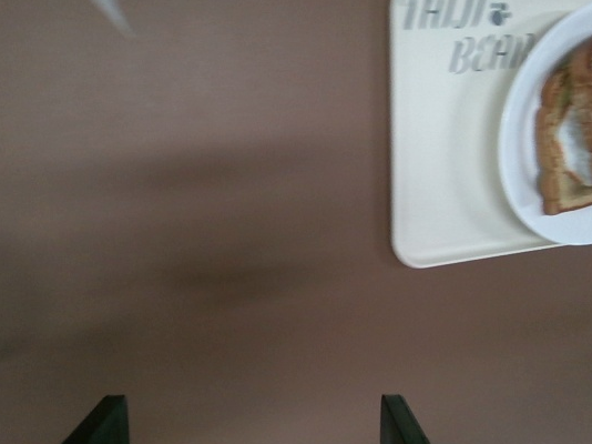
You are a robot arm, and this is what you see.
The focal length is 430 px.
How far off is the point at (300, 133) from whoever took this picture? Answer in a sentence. From the lens, the point at (300, 133) is about 0.377 m away.
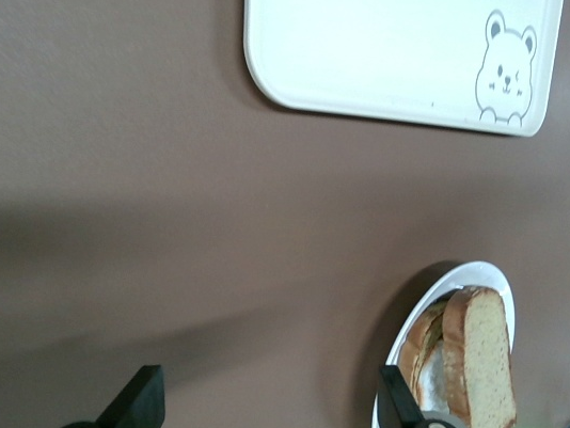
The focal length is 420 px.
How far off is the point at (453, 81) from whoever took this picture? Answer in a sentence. From the lens, the point at (453, 81) is about 0.353 m away.
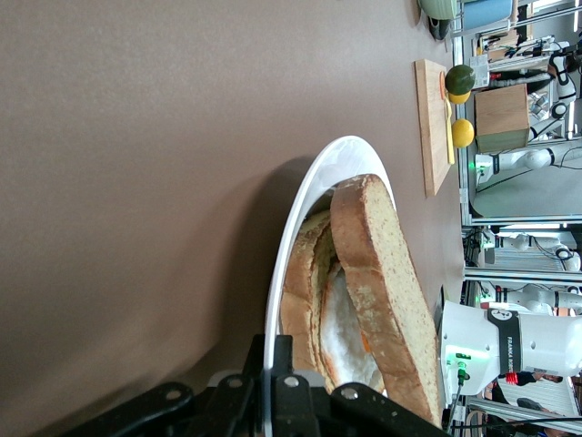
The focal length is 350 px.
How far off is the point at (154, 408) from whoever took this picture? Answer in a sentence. From the lens, the point at (154, 408) is about 0.102 m away.
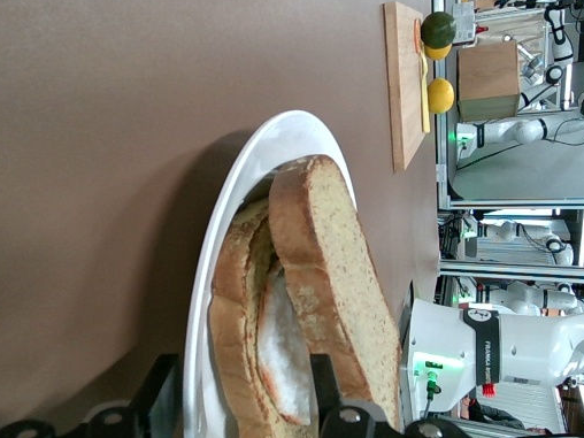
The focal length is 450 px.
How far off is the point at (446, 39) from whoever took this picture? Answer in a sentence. From the lens, the point at (446, 39) is about 0.824 m away.
